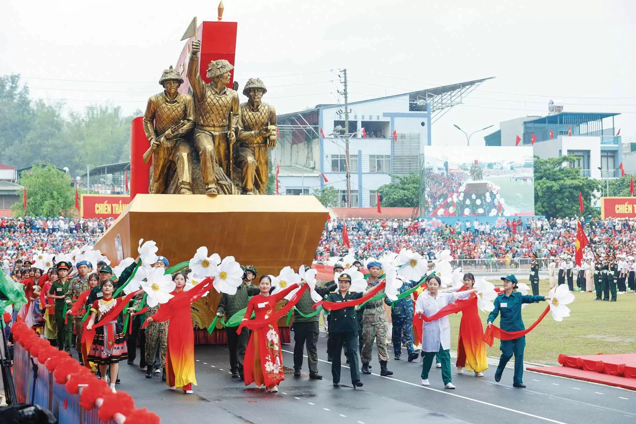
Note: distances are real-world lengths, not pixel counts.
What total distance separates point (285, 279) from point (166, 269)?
1704 millimetres

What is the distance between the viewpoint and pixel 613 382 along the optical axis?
10.9 metres

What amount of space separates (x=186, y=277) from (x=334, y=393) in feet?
9.96

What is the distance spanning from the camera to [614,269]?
27188 millimetres

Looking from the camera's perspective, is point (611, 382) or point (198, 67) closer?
point (611, 382)

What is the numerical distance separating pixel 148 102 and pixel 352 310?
652 centimetres

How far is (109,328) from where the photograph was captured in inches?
392

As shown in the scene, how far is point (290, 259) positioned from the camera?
48.7 ft

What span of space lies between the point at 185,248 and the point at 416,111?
174 feet

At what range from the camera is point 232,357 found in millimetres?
11742

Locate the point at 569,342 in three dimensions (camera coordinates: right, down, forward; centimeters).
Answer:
(478, 247, 1555)

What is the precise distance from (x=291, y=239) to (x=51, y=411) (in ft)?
26.1

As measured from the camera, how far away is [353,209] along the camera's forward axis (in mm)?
57750

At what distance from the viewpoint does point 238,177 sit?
15656 millimetres

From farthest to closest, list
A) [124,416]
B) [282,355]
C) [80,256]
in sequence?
[80,256] → [282,355] → [124,416]

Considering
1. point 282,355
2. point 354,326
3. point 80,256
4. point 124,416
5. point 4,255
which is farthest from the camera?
point 4,255

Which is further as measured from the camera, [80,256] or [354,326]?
[80,256]

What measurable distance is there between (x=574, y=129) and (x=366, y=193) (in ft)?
77.3

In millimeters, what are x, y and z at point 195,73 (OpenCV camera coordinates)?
(-2234, -2518, 14891)

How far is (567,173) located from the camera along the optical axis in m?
58.0

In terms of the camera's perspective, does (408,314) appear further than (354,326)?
Yes

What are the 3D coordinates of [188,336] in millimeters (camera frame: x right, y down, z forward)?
(-1636, 1578, 10375)

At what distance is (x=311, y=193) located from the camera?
61.2 m
